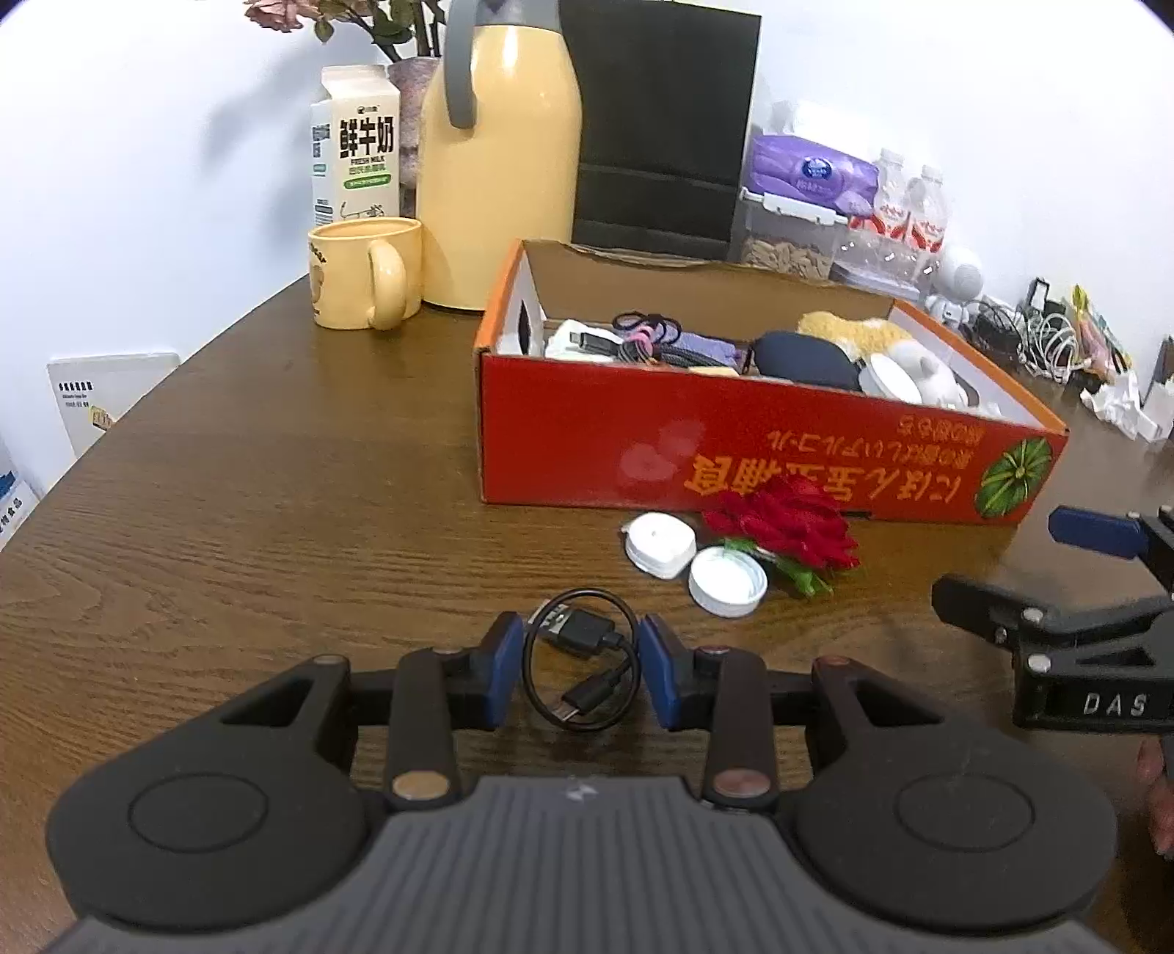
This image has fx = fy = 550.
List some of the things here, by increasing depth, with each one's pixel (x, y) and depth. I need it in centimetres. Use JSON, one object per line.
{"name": "black USB connector", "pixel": [593, 691], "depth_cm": 15.6}
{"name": "black USB connector", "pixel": [580, 632], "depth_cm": 16.6}
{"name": "red rose", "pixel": [791, 516], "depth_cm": 20.0}
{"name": "white round cap", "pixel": [726, 583], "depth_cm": 20.0}
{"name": "red cardboard box", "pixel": [551, 432], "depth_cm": 21.3}
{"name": "white round cap", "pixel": [660, 545], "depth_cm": 21.3}
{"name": "white round cap", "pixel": [881, 376], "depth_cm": 27.3}
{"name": "black USB connector", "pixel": [588, 342], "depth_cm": 33.3}
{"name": "yellow thermos jug", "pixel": [501, 117], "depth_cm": 34.0}
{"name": "yellow mug", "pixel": [365, 273], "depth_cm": 36.3}
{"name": "milk carton", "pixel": [356, 131], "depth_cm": 40.2}
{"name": "purple tissue pack", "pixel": [795, 167], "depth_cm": 45.4}
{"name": "clear plastic container", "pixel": [781, 235], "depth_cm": 50.4}
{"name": "clear plastic bottle", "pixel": [929, 215], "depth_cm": 54.2}
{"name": "clear plastic bottle", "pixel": [889, 218], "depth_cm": 54.6}
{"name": "clear plastic container", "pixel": [861, 250], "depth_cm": 57.7}

